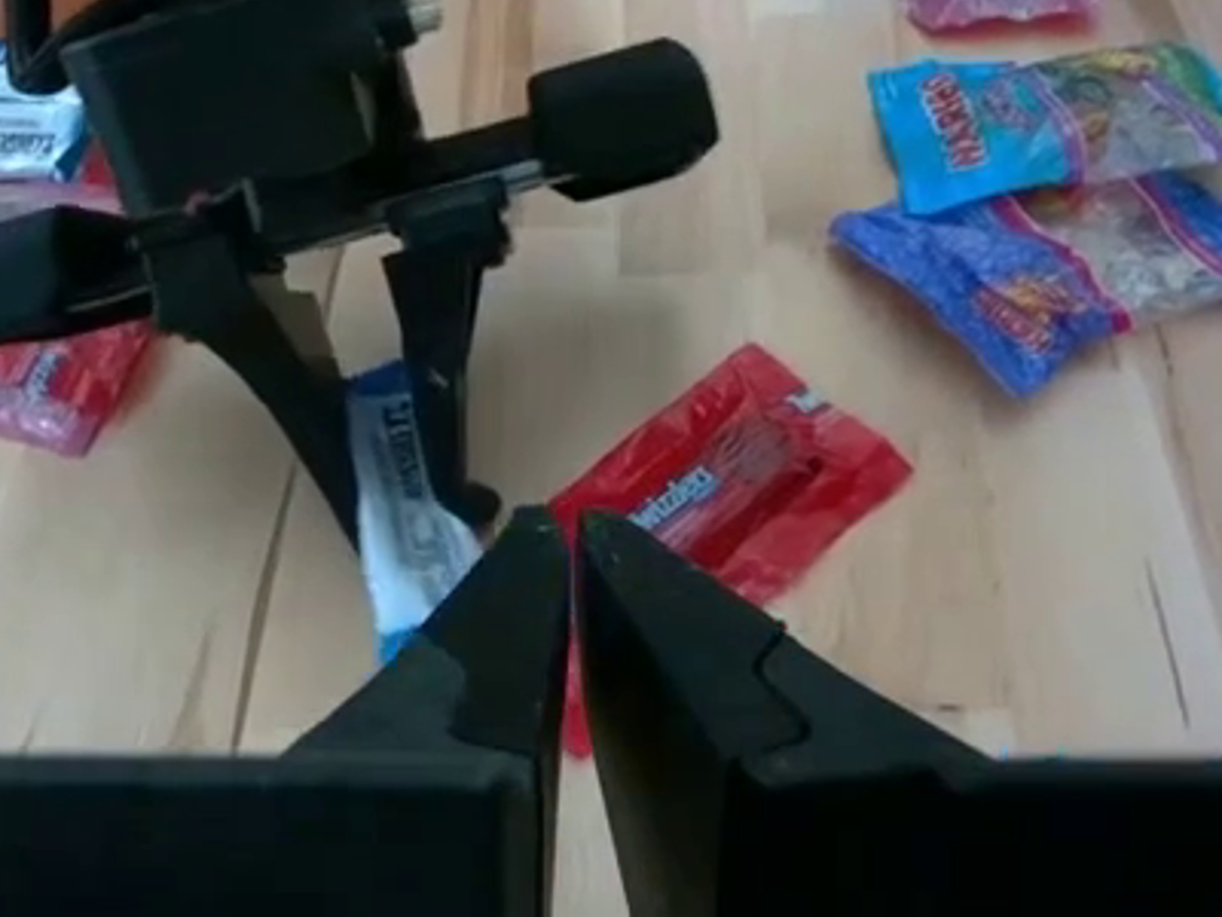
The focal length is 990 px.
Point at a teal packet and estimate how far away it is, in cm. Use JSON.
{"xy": [1104, 117], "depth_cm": 27.6}
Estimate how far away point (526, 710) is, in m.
0.063
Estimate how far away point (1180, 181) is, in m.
0.273
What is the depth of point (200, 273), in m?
0.237
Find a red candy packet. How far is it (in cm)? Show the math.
Pixel: (753, 472)
Opposite edges: (661, 414), (803, 570)
Apparent span = √((803 − 661)² + (570 − 414)²) = 211 px
Actual span ≈ 5.2 cm
Depth = focal length × actual span / apparent span = 990 × 5.2 / 211 = 24.4 cm
